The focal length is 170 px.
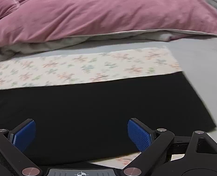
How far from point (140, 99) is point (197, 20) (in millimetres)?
480

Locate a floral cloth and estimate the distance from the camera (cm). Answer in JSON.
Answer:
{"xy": [59, 68], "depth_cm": 56.7}

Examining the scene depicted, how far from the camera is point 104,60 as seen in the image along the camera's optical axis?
0.58 meters

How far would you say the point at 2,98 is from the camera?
44.5 cm

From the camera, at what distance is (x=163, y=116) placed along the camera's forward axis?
0.36 m

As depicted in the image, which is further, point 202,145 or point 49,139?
point 49,139

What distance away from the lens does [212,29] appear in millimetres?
637

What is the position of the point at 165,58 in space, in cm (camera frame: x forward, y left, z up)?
(55.3, -19.5, 9.7)

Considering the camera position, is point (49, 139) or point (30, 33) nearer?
point (49, 139)

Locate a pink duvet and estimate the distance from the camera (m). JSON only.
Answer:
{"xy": [72, 10], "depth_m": 0.629}

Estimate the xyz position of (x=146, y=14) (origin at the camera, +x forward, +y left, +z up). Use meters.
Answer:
(0.613, -0.151, 0.276)

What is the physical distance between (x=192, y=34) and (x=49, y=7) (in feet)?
2.02

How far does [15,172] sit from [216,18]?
2.836 feet

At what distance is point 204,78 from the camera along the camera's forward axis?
45.7 centimetres

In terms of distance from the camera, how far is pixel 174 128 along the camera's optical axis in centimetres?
33.7

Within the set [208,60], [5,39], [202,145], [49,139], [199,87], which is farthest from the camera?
[5,39]

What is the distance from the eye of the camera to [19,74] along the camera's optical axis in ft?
1.81

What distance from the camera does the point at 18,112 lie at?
0.40 metres

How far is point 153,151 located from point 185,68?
490mm
